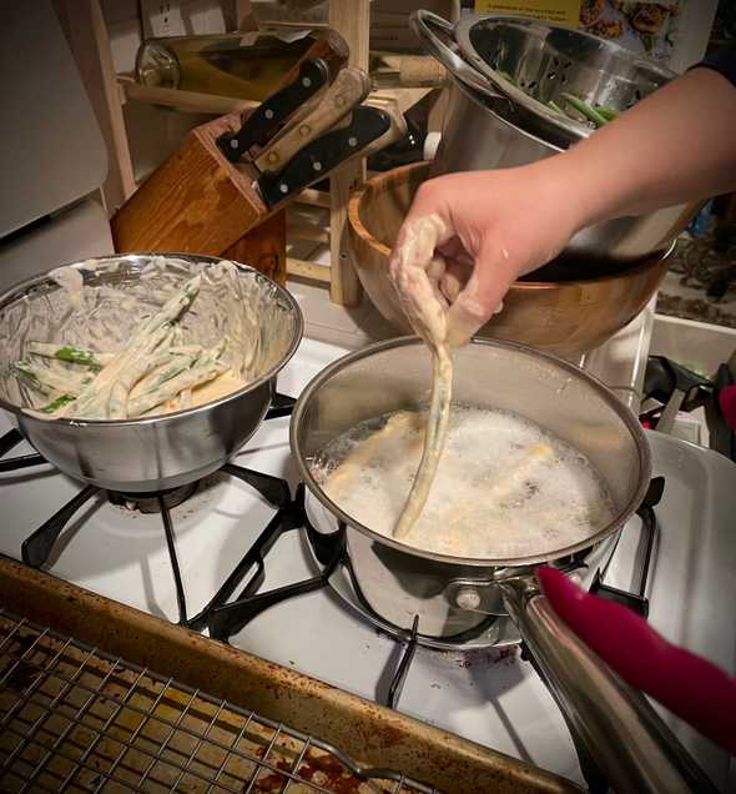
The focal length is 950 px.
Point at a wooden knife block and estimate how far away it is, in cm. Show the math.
Pixel: (203, 207)
Edges: (139, 189), (285, 232)
Size in pixels = sqrt((285 - 139)**2 + (232 - 189)**2) = 152 px
Actual size ~ 12.9 cm
Depth = focal length * actual size / size in pixels = 950 * 12.9 / 152 = 80.6 cm
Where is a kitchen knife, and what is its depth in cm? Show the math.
Pixel: (324, 155)
Edges: (261, 196), (388, 114)
Size in pixels = sqrt((388 - 261)**2 + (196 - 114)**2) = 151 px
Actual size ~ 12.2 cm
Depth = focal length * actual size / size in pixels = 950 * 12.2 / 151 = 76.8 cm
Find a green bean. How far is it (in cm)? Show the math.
Pixel: (135, 350)
Edges: (86, 417), (197, 276)
Size in pixels = sqrt((197 - 86)**2 + (417 - 276)**2) = 179 px
Actual size ~ 13.1 cm
Depth = focal length * actual size / size in pixels = 950 * 13.1 / 179 = 69.5 cm
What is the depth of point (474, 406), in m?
0.726
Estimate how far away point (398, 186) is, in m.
0.823
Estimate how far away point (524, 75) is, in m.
0.818
